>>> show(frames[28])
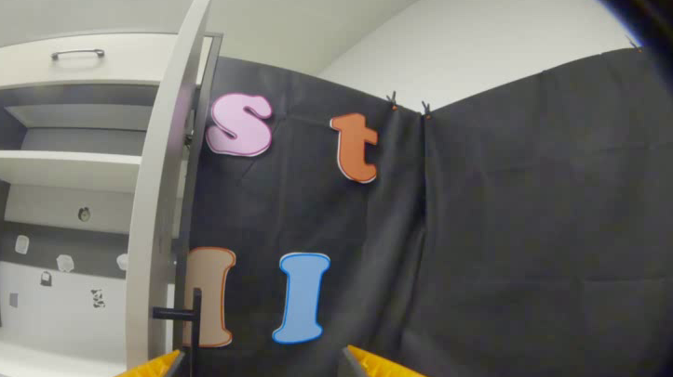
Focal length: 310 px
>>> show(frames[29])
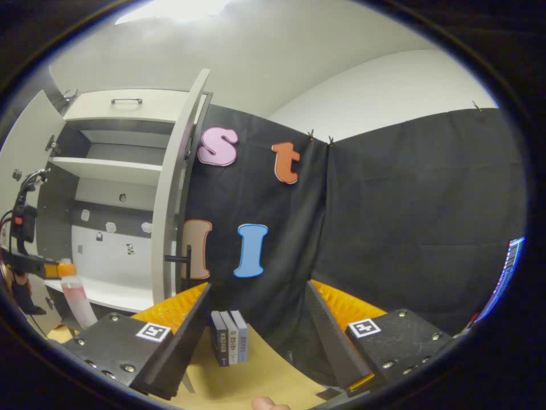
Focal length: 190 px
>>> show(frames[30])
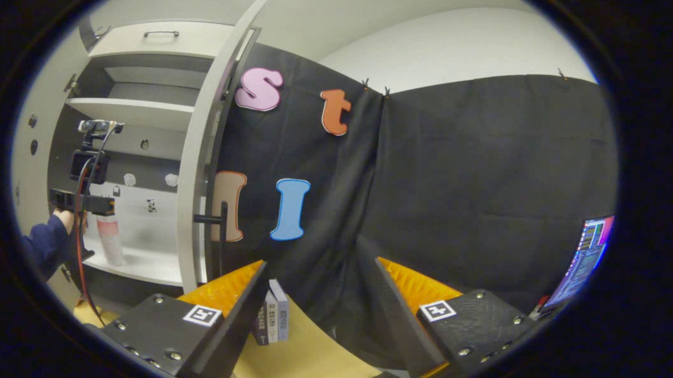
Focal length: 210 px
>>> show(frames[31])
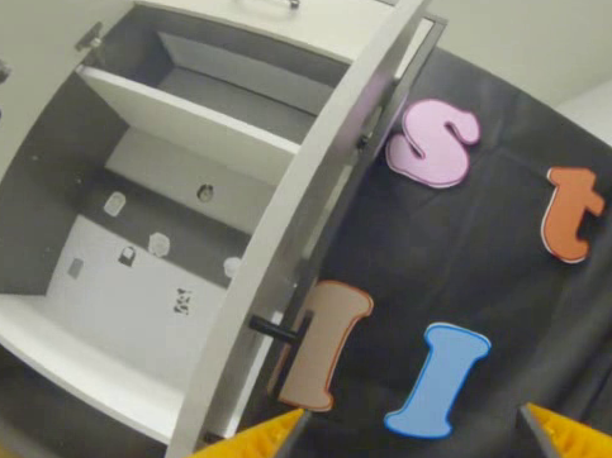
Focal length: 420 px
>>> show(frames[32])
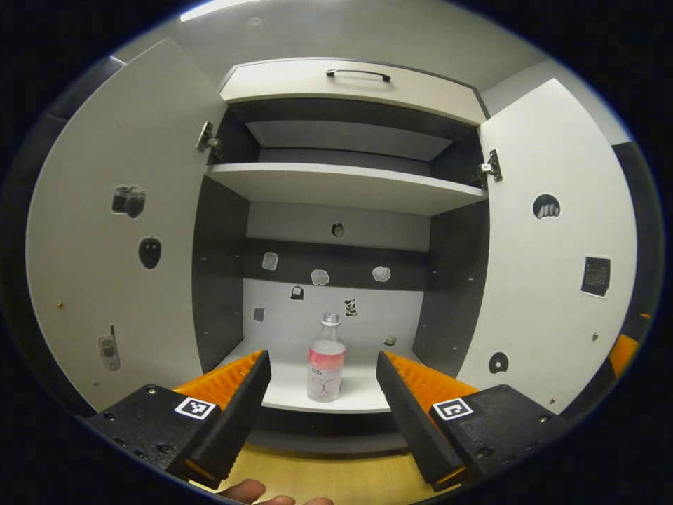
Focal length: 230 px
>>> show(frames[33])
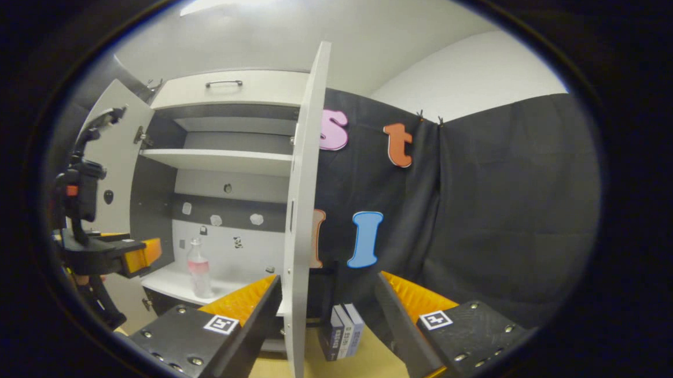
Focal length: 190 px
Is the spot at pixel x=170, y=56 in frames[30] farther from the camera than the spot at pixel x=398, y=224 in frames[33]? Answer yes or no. no
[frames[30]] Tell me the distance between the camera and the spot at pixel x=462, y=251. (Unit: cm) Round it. 73
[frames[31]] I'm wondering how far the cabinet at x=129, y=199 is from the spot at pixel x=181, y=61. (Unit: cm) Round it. 34
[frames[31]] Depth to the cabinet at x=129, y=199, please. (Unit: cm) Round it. 72
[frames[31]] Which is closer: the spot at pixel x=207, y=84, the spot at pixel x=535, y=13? spot at pixel x=207, y=84
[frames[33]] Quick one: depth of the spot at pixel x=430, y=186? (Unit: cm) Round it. 96
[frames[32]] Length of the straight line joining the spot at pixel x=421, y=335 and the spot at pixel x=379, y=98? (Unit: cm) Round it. 61
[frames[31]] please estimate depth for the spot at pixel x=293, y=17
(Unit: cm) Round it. 55
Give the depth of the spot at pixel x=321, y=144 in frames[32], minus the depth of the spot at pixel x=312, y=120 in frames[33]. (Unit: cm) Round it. 37
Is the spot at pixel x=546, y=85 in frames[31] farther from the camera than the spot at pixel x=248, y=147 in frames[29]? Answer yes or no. yes
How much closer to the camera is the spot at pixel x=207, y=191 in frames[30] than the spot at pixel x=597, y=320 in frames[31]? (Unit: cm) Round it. 44
